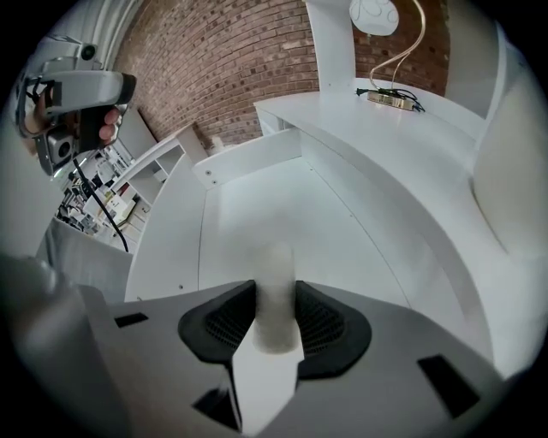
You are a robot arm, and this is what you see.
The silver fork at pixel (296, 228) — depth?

There isn't a silver fork in this view.

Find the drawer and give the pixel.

(257, 215)

